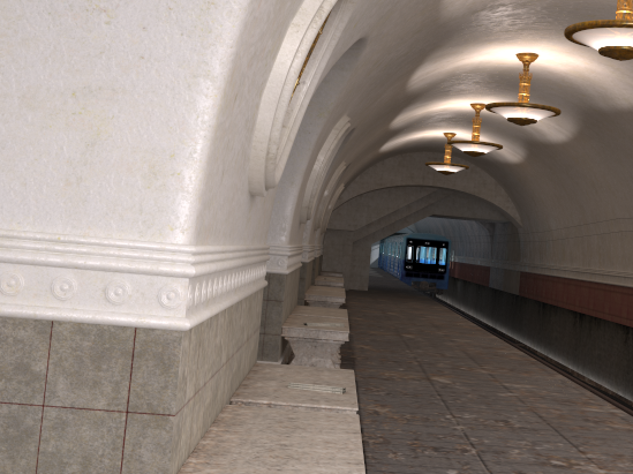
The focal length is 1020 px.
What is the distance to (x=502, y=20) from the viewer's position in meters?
11.1

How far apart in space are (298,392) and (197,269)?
2178mm

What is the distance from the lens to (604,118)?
601 inches

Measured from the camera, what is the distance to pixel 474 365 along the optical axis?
39.5 ft

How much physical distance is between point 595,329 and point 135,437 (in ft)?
59.2

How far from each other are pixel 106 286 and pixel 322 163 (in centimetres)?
719

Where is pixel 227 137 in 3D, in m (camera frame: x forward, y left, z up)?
(3.59, 0.31, 0.35)

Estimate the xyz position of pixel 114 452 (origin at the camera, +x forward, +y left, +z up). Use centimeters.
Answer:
(320, 60, -65)

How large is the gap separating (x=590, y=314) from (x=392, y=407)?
42.1 feet

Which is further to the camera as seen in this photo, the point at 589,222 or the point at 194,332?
the point at 589,222

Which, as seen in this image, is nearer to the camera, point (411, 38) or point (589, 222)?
point (411, 38)

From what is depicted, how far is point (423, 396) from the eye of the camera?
29.9 ft

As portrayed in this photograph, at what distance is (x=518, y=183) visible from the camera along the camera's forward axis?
83.0 ft

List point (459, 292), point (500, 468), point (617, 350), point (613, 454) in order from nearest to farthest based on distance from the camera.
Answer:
point (500, 468)
point (613, 454)
point (617, 350)
point (459, 292)

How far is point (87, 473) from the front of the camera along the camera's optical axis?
3203 mm

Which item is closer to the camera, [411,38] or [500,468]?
[500,468]

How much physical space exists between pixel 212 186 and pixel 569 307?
19677 millimetres

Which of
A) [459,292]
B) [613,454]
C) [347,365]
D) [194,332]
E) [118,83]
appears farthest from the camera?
[459,292]

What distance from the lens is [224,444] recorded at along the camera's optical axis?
385 cm

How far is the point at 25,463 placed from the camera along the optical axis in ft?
10.5

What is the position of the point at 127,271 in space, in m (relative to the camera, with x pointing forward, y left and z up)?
(3.19, 0.57, -0.10)

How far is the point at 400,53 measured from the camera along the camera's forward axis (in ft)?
33.9

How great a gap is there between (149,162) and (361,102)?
8359 mm
